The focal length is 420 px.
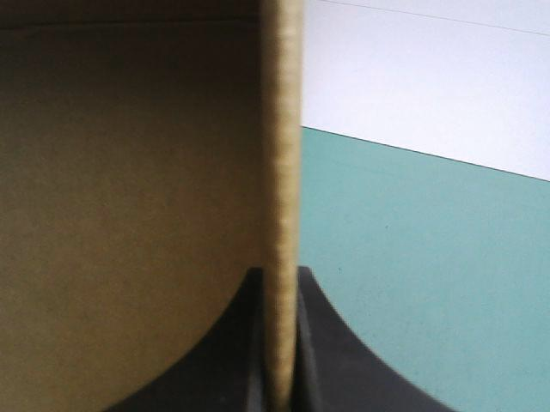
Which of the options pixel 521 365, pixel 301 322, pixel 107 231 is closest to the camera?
pixel 301 322

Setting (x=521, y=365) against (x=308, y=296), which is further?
(x=521, y=365)

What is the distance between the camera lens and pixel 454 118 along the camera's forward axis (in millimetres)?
628

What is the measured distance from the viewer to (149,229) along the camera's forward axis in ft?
0.571

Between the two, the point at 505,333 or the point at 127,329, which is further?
the point at 505,333

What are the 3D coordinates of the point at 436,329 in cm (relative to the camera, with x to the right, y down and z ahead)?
(18.4, 16.3, 48.5)

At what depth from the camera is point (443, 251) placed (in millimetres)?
544

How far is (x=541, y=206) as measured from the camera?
1.926 feet

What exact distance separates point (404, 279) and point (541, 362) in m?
0.163

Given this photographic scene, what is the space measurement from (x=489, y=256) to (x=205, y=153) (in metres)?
0.489

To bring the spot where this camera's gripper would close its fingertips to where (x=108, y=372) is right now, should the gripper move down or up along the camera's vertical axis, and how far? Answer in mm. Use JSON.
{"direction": "down", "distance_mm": 48}

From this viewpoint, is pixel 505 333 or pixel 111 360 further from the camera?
pixel 505 333

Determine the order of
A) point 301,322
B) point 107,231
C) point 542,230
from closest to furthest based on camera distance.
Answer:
point 301,322, point 107,231, point 542,230

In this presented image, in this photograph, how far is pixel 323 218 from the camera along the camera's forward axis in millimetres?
571

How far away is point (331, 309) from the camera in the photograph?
95mm

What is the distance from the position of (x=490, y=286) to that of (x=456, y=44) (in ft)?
1.071

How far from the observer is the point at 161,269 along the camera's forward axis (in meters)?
0.176

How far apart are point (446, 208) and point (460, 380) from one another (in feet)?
0.729

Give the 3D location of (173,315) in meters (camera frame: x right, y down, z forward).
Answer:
(-0.042, 0.054, 0.178)

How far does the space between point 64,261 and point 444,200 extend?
524 millimetres

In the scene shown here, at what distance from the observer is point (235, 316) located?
9.0 centimetres

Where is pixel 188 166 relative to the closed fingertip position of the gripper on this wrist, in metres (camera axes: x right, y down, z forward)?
(-0.035, -0.040, 0.046)

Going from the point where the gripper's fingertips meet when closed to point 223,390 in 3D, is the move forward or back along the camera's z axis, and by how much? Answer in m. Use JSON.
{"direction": "back", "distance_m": 0.058}

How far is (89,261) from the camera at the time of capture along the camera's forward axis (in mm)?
178

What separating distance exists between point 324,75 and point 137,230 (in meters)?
0.526

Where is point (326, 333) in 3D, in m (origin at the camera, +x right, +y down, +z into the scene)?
(0.010, 0.029, 0.084)

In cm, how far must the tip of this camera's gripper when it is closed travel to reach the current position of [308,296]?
2.4
